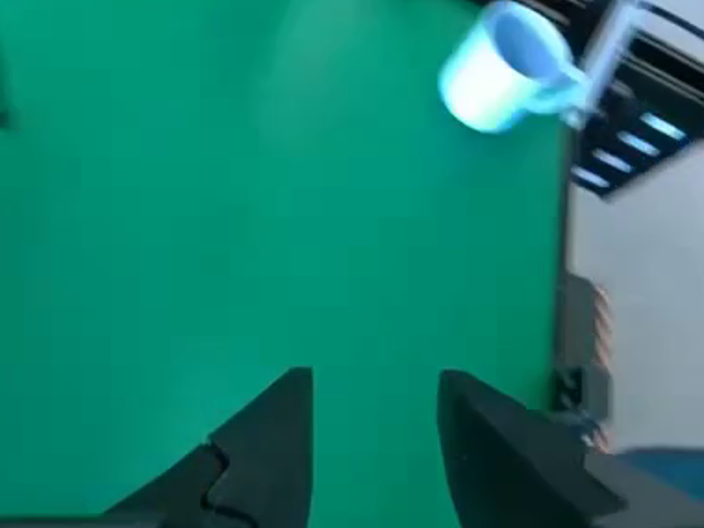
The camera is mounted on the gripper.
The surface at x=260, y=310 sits 0.44 m from the camera.
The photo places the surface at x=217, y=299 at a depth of 0.43 m.
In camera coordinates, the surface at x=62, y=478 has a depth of 0.35 m.
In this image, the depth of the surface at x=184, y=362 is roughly 0.40 m.
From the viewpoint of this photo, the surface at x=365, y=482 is 0.42 m away.
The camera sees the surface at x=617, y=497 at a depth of 0.06 m.
